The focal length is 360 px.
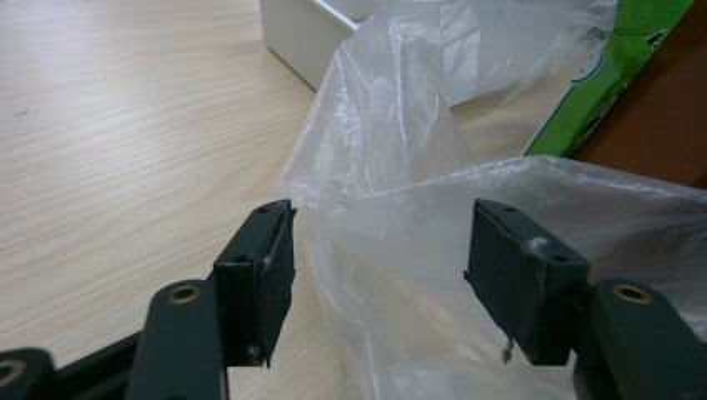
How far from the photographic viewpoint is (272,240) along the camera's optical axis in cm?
8.5

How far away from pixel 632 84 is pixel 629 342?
12.8 centimetres

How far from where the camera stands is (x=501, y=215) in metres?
0.086

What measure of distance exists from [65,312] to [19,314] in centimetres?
1.9

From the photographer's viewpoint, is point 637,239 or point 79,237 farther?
point 79,237

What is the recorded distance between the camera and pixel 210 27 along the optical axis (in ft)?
1.235

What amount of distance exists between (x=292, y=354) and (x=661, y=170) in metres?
0.163

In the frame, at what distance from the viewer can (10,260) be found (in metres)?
0.179

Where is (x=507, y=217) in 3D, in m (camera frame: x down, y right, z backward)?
(0.004, 0.036, -0.085)

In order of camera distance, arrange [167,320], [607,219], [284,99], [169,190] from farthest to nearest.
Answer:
1. [284,99]
2. [169,190]
3. [607,219]
4. [167,320]

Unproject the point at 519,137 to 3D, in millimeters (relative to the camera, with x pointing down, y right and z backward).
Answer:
(-53, 139, -302)

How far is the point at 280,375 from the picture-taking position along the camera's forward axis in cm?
16.3

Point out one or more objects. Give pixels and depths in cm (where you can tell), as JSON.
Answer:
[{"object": "white tray", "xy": [297, 32], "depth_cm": 29.9}, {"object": "plastic bag", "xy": [417, 167]}, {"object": "brown box", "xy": [657, 107], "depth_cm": 12.6}]

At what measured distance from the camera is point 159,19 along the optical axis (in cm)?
37.4

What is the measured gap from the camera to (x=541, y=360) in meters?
0.072

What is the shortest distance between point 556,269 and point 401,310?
0.415 feet

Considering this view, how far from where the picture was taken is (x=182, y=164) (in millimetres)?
240

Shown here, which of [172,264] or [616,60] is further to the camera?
[172,264]
